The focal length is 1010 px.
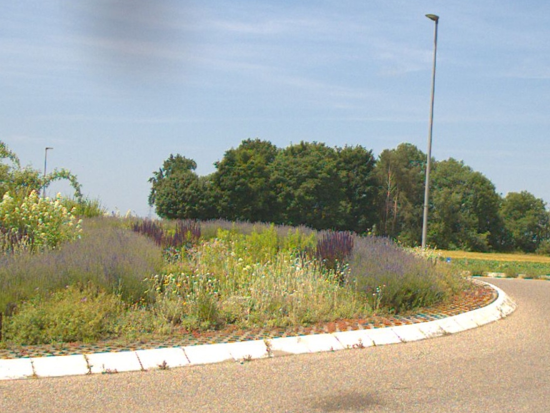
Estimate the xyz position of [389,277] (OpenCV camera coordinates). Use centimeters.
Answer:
(156, 93, 1375)

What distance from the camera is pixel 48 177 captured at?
19.0 meters

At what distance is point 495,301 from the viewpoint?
611 inches

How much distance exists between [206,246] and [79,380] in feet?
29.9

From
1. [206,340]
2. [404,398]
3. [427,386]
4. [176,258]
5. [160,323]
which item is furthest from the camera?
[176,258]

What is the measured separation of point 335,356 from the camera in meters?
10.7

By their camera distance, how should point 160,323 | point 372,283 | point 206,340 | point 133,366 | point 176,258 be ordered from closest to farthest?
point 133,366, point 206,340, point 160,323, point 372,283, point 176,258

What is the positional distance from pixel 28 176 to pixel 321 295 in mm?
7045

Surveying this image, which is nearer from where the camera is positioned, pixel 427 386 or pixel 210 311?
pixel 427 386

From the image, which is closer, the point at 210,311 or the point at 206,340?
the point at 206,340

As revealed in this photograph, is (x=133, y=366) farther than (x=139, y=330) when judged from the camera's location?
No

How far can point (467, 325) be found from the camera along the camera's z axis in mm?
13358

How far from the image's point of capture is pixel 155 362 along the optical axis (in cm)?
986

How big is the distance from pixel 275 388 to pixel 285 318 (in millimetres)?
3119

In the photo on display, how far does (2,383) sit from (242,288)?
4.86 metres

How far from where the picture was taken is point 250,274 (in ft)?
47.0

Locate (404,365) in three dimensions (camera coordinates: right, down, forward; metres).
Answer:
(1.33, 1.55, 10.30)

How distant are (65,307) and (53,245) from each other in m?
3.31

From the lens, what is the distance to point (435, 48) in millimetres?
33783

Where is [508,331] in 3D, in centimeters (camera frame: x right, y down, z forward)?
(304, 155, 1302)

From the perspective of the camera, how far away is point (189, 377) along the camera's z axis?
9.47 meters

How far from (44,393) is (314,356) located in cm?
312

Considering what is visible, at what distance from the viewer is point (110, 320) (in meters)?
11.0
